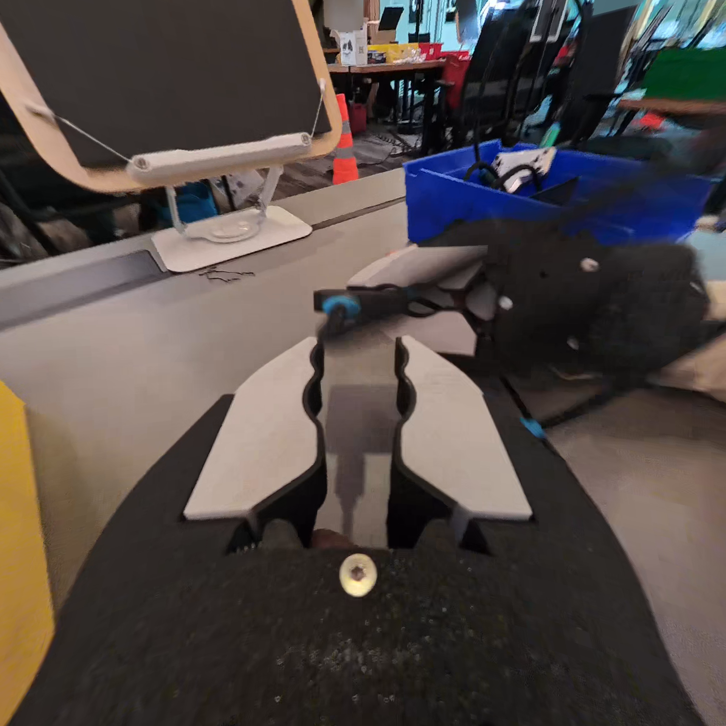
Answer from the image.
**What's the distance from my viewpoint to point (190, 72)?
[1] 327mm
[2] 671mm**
1

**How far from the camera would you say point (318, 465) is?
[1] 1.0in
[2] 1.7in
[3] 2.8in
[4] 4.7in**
3

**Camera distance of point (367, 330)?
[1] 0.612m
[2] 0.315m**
2

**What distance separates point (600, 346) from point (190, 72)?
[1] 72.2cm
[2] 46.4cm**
2

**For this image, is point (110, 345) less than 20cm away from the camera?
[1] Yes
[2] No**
2

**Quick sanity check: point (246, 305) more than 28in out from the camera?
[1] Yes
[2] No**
2

